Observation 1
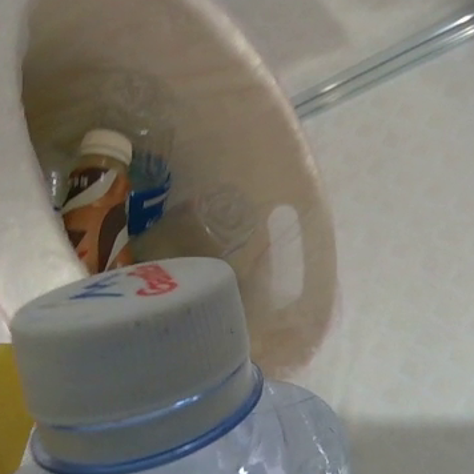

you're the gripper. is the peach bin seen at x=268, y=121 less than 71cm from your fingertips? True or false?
True.
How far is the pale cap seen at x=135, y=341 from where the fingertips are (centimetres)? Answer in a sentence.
Distance from the claw tips to the pale cap seen at x=135, y=341 is estimated at 3.1cm.
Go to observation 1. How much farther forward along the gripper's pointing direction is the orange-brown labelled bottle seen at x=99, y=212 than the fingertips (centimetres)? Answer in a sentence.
The along-axis distance from the fingertips to the orange-brown labelled bottle seen at x=99, y=212 works out to 20.3cm.
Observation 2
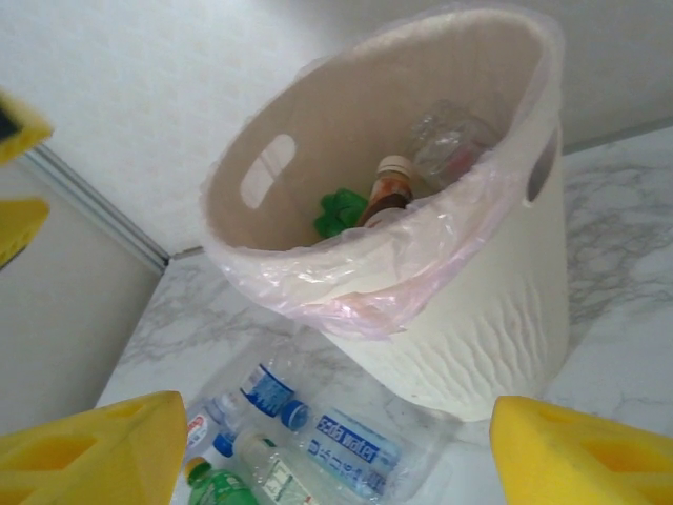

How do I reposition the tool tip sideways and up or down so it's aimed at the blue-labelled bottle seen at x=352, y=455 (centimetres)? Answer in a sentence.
In the plane at right angles to the fingers, the tool must move to align with the blue-labelled bottle seen at x=352, y=455 by 1.3cm right and 26.2cm down.
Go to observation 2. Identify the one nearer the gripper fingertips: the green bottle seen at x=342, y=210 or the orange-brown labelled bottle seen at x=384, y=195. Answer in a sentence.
Considering the green bottle seen at x=342, y=210 and the orange-brown labelled bottle seen at x=384, y=195, the one nearest the gripper tips turns out to be the orange-brown labelled bottle.
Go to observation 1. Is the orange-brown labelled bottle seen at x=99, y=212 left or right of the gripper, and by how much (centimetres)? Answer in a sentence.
To be in line with the orange-brown labelled bottle seen at x=99, y=212, the fingertips should slide 12.2cm left.
